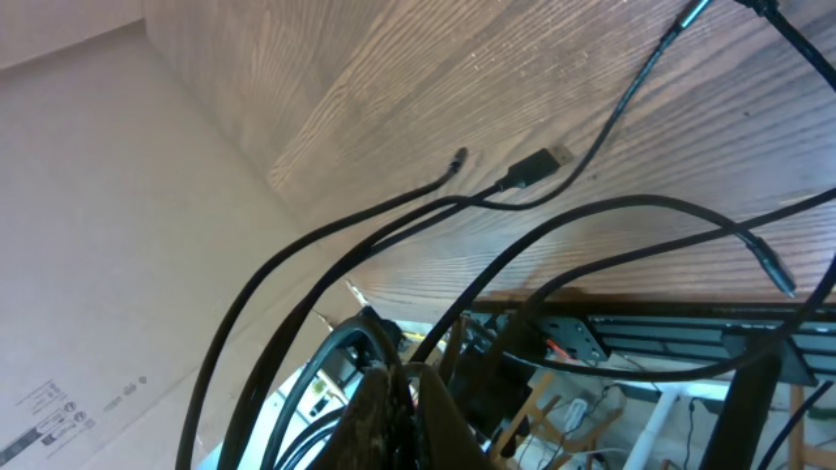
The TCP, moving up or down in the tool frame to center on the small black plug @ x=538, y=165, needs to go 3.2 centimetres down.
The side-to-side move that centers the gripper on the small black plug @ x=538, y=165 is 10.9 centimetres to the right.
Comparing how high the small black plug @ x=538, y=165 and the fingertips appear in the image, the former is higher.
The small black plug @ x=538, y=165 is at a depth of 38.0 centimetres.
